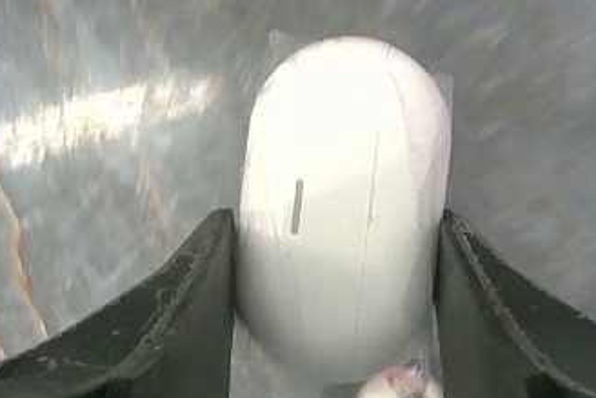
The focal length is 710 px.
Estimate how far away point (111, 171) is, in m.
0.218
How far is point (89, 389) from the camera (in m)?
0.061
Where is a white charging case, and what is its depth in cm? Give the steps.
Location: (347, 168)
Endpoints: (322, 381), (360, 38)
Size in the image = √((360 - 322)² + (381 - 38)²) = 345 px
Actual size ≈ 6.5 cm
Distance from the camera = focal length · actual size / size in the image = 710 · 6.5 / 345 = 13.4 cm
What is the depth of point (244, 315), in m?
0.136
